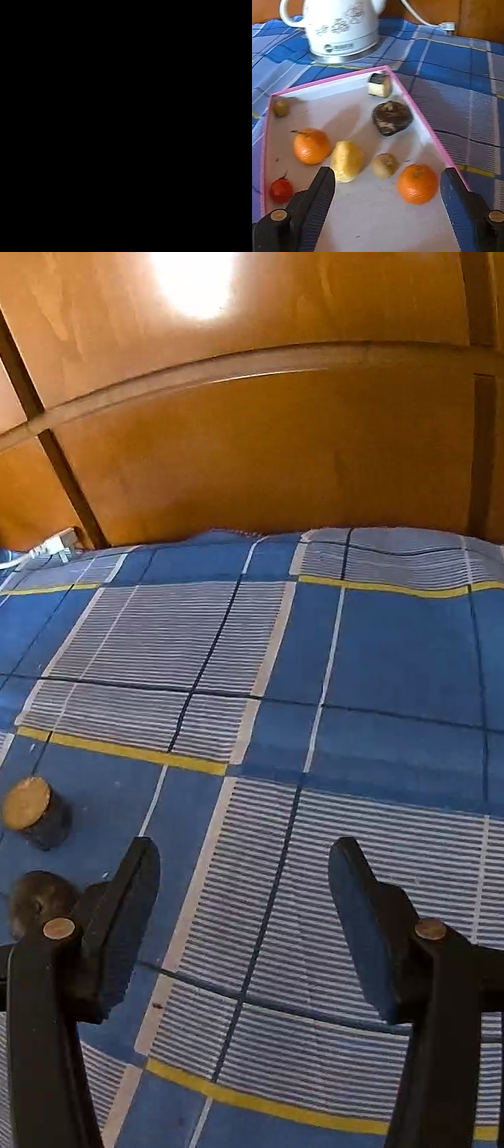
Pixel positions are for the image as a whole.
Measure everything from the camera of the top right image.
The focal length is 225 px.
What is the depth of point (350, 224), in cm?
19.5
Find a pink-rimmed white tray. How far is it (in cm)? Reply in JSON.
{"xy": [381, 241], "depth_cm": 18.1}
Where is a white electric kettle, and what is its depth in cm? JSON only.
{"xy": [339, 18], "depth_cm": 36.6}
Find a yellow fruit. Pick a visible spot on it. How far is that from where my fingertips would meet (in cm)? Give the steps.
Where the fingertips would meet: at (386, 170), depth ≈ 13.1 cm
Yellow fruit: at (347, 156), depth ≈ 22.1 cm
Forward = object depth - fingertip depth = 22.1 - 13.1 = 9.0 cm
Right of the fingertips ≈ -3.9 cm
Down from the fingertips ≈ 1.0 cm
Total distance = sqrt(forward^2 + right^2 + down^2) = sqrt(9.0^2 + (-3.9)^2 + 1.0^2) = 9.9 cm
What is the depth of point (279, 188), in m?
0.201
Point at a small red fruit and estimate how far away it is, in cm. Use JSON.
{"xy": [281, 189], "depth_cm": 20.2}
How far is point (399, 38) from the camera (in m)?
0.494
